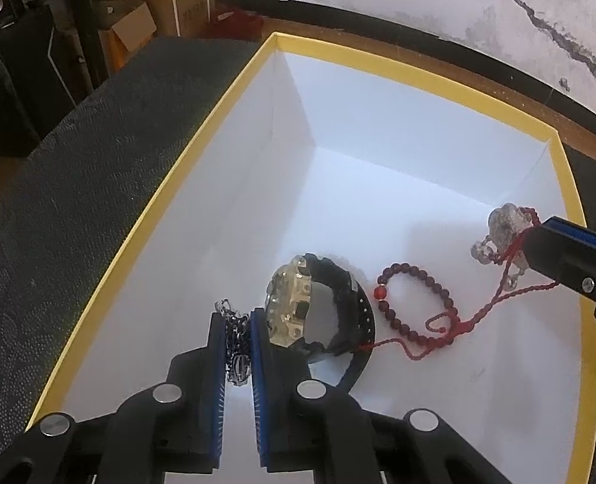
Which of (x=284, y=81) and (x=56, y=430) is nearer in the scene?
(x=56, y=430)

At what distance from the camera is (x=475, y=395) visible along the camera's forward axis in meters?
0.221

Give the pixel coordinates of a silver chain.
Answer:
(236, 357)

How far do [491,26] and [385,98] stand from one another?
1438mm

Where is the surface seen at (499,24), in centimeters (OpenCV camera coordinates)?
(90.8, -88.5, 114.3)

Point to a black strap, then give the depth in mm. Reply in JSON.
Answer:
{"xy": [360, 319], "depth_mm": 222}

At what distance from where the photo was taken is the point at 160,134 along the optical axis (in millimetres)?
314

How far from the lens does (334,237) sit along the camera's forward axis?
27.4 cm

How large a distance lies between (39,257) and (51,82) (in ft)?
2.509

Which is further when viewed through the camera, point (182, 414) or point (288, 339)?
point (288, 339)

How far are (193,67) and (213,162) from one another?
256mm

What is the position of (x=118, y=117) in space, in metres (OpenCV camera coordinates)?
(-0.181, -0.130, 0.322)

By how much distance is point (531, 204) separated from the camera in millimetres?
253

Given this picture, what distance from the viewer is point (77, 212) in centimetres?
25.6

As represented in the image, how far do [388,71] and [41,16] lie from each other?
2.788ft

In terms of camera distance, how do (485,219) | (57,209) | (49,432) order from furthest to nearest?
1. (485,219)
2. (57,209)
3. (49,432)

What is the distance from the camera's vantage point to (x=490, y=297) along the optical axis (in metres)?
0.263

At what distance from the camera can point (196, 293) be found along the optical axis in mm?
234

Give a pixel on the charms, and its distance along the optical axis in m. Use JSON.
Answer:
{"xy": [499, 237], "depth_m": 0.148}

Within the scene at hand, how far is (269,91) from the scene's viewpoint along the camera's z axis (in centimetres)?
26.3
